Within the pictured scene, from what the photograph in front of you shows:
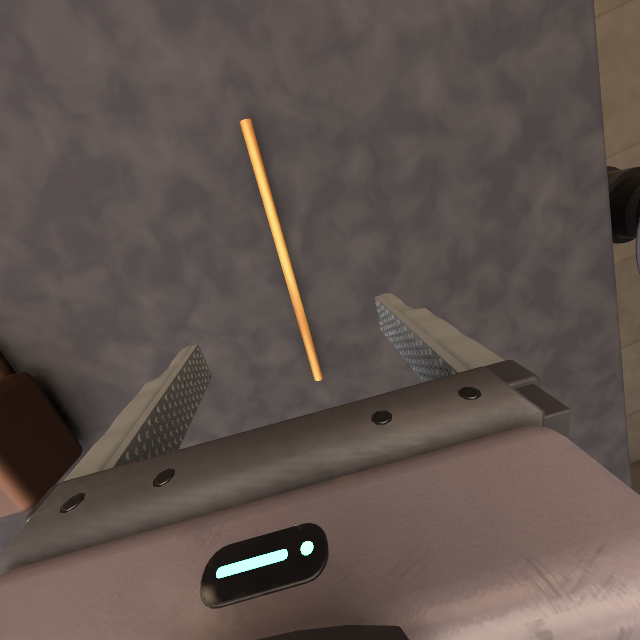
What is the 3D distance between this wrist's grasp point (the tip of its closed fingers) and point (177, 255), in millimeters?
224

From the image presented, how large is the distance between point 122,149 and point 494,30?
0.389 meters

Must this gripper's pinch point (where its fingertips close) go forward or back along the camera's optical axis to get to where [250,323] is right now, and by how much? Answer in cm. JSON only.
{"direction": "forward", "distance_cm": 18.5}

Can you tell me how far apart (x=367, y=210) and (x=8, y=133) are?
0.361 m

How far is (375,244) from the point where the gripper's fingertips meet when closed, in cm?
21.2

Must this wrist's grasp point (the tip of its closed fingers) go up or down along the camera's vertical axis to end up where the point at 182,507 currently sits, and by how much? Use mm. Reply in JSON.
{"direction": "down", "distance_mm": 26}

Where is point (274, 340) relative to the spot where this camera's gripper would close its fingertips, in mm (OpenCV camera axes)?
(-41, 16, 195)

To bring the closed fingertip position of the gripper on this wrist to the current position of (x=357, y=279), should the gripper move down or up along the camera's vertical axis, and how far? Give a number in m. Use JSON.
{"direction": "up", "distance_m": 0.061}

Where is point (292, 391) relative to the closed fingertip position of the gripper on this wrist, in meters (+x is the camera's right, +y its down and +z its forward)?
(-0.020, 0.088, 0.223)

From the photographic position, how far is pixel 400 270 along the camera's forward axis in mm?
365

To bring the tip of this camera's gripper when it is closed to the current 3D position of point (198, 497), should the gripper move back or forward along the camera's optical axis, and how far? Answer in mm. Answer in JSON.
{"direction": "back", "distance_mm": 126}

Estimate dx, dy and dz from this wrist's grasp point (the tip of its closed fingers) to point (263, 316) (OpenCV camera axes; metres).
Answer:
(-0.053, -0.015, 0.183)

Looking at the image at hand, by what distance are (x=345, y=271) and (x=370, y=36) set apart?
0.747ft

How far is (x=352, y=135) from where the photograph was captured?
31.2cm

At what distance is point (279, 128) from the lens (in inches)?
11.94

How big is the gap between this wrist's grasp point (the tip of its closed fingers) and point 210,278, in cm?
20.5

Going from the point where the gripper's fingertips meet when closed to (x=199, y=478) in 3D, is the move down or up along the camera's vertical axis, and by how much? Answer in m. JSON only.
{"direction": "down", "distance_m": 0.023}

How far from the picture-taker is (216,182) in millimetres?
314

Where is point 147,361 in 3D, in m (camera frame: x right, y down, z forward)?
(-0.217, 0.052, 0.373)

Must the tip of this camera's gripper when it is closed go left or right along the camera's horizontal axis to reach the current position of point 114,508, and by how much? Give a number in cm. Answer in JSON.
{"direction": "left", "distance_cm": 2.5}
